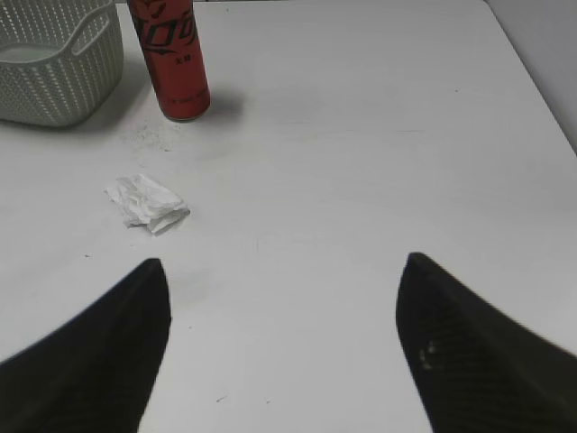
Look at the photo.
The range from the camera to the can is 39.9 centimetres.
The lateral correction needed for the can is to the left.
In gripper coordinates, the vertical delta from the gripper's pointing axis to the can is 2.7 centimetres up.
